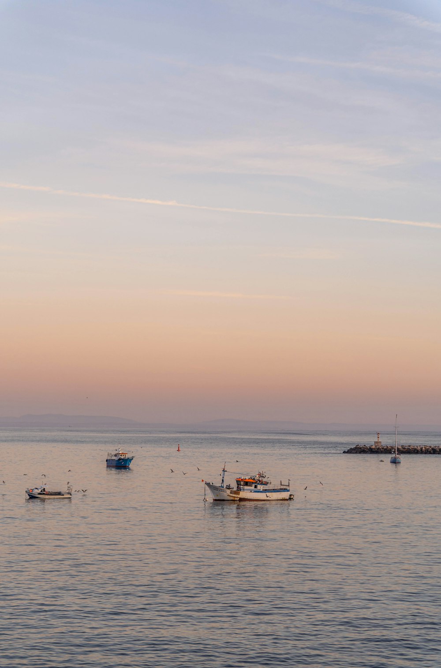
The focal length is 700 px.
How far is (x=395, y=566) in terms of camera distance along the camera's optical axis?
62000 mm

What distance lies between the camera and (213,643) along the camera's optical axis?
42.0 meters

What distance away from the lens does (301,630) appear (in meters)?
44.4

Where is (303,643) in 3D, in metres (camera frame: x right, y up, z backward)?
(5.02, -18.66, -42.28)

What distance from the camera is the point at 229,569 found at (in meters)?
60.9

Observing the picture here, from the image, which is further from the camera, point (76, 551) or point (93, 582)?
point (76, 551)

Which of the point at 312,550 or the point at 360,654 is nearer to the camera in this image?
the point at 360,654

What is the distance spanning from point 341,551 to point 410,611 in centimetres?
1908

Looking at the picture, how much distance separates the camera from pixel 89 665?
38281 mm

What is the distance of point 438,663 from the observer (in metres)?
39.0

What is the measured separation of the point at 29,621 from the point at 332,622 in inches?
776

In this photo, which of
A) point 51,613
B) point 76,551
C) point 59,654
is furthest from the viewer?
point 76,551

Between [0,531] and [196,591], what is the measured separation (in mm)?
34410

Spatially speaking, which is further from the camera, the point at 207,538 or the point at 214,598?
the point at 207,538

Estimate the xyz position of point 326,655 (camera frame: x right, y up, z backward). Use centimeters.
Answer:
(611, -1851, -4034)

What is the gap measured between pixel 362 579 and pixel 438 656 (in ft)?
56.1

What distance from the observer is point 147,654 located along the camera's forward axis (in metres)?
40.0

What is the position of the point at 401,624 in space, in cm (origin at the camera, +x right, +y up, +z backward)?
(1189, -1907, -4603)

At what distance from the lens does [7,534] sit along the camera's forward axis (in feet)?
252

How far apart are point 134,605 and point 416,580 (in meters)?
23.3

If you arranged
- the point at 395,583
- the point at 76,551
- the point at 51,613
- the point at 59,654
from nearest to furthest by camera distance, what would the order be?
the point at 59,654 < the point at 51,613 < the point at 395,583 < the point at 76,551

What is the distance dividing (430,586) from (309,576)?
9564 millimetres

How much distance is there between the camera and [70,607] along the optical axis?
4809 cm
